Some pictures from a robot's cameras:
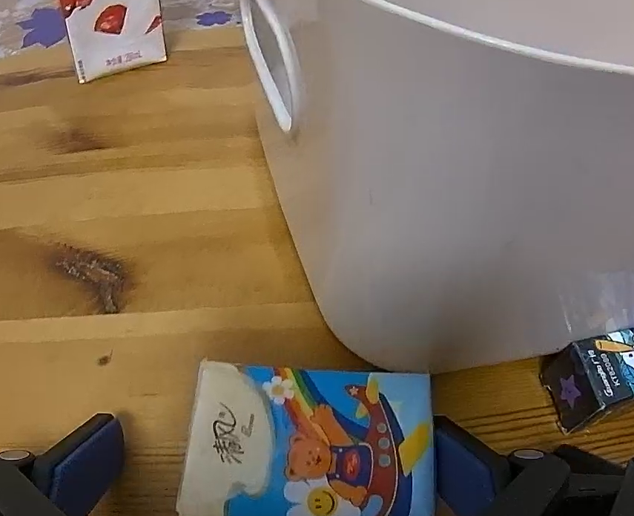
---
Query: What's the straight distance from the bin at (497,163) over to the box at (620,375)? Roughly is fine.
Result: approximately 0.10 meters
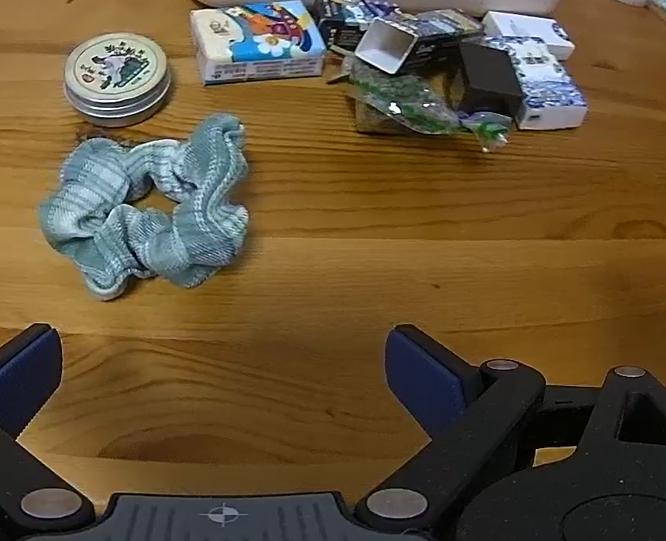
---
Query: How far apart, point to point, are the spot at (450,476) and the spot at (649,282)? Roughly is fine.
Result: approximately 0.25 meters
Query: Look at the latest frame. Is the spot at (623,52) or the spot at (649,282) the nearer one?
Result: the spot at (649,282)
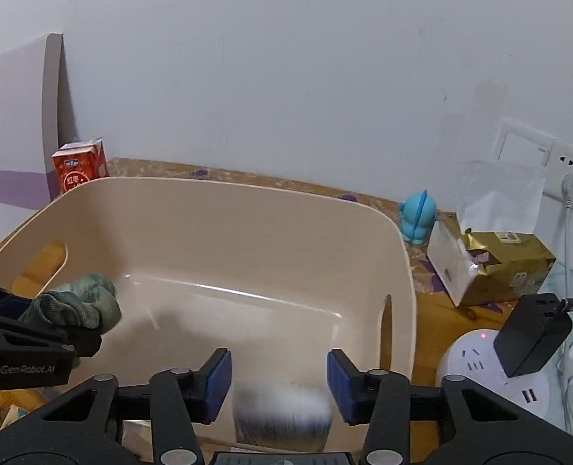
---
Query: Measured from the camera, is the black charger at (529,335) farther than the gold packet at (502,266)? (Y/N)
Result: N
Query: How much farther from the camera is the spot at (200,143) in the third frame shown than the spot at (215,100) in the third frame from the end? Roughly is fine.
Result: 0.30 meters
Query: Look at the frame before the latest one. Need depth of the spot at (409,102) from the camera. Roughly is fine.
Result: approximately 0.26 meters
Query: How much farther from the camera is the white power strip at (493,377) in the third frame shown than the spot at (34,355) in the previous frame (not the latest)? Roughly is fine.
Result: 0.12 meters
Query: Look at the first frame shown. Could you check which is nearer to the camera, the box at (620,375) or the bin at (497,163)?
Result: the bin
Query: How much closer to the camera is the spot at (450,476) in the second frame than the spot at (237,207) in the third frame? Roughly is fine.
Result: 0.22 meters
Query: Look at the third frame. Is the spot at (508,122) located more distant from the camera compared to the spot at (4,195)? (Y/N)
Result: N
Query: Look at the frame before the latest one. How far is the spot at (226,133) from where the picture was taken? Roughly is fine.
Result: approximately 0.20 meters
